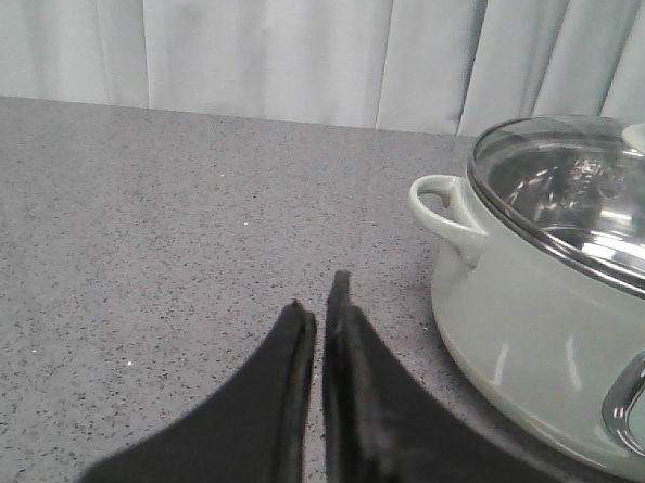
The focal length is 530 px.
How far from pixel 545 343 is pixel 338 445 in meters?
0.22

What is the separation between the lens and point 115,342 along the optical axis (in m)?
0.38

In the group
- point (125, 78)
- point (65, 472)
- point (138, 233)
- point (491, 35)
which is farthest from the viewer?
point (125, 78)

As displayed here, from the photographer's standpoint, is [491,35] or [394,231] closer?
[394,231]

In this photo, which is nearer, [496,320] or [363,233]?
[496,320]

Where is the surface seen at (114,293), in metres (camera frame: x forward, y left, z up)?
(0.422, 0.162, -0.040)

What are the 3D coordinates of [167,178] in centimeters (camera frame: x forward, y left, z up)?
(58.6, 17.0, 6.9)

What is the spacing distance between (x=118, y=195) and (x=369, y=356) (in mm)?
506

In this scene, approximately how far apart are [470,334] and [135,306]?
0.814 ft

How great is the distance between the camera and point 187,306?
0.41 metres

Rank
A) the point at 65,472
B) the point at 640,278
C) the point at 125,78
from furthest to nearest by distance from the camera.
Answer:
the point at 125,78 > the point at 65,472 > the point at 640,278

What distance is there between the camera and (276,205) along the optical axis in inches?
21.77

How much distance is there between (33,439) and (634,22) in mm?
778

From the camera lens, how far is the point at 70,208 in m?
0.52

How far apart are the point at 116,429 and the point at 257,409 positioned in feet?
0.93

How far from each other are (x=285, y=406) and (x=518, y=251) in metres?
0.23

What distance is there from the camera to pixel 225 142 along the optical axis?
67.6 cm

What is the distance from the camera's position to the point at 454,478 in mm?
60

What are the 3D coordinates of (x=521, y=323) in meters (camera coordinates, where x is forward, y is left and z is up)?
(0.289, -0.108, -0.044)

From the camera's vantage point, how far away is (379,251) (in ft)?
1.62

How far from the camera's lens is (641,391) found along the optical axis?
0.25 metres

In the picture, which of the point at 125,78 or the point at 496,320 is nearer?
the point at 496,320

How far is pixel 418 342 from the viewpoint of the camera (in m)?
0.40
